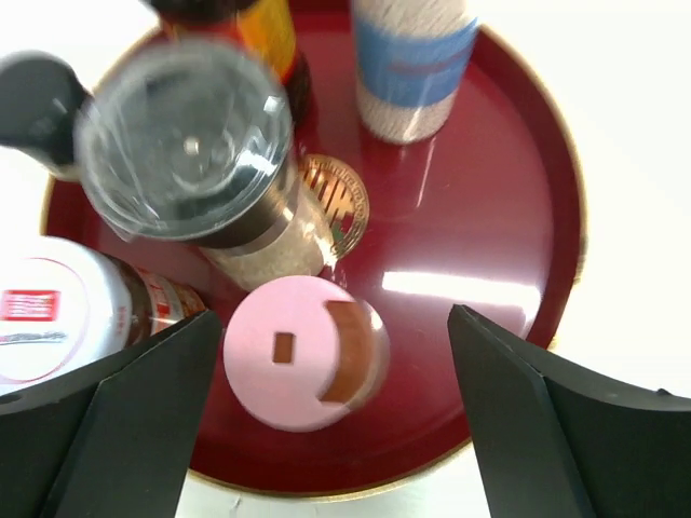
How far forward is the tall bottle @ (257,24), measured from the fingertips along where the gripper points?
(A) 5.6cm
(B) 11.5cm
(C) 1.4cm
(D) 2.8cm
(B) 11.5cm
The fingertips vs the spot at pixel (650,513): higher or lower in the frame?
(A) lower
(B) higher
(B) higher
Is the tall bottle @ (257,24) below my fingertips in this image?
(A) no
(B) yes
(A) no
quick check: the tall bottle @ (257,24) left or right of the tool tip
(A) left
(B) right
(A) left
